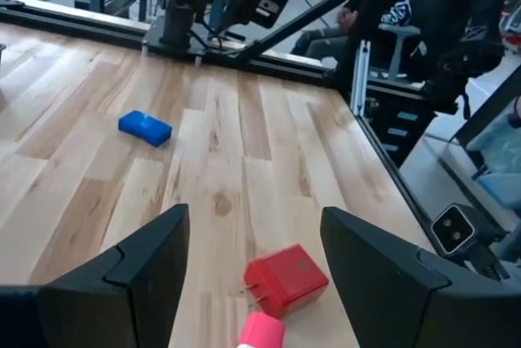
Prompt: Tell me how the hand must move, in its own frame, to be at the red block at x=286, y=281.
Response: 39 mm to the right; 123 mm down; 123 mm forward

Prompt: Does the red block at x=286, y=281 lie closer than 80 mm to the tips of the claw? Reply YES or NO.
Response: NO

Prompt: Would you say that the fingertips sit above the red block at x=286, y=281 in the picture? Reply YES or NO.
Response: YES

